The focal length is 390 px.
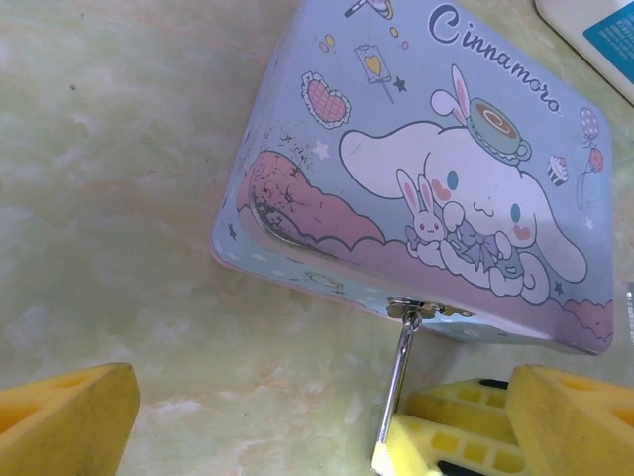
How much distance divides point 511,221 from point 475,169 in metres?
0.03

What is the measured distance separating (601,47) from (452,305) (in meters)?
0.34

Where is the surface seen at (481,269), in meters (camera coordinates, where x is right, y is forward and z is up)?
(0.061, 0.144, -0.012)

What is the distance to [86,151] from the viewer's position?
16.1 cm

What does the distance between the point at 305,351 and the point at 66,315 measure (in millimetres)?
101

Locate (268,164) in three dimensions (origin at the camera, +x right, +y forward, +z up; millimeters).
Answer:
(-14, 114, 21)

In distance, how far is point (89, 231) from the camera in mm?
156

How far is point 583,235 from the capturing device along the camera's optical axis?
0.18m

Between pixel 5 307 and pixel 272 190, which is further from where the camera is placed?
pixel 5 307

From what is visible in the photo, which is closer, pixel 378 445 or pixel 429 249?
pixel 429 249

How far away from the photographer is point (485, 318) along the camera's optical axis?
0.14 m

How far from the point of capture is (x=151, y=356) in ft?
0.52

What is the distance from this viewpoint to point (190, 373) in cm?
16.2

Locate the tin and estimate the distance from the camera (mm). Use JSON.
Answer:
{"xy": [327, 188], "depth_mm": 121}

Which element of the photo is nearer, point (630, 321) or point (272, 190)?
point (272, 190)

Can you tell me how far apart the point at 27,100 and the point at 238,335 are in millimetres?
129

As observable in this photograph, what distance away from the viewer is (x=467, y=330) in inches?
7.33

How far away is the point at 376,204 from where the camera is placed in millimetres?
128
